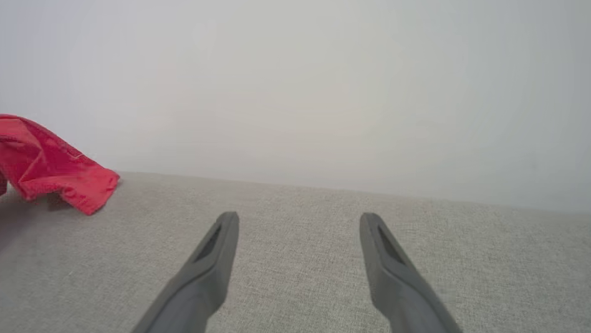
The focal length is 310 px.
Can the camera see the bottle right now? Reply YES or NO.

NO

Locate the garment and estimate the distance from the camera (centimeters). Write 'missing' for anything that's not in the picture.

41,162, 33.5 centimeters

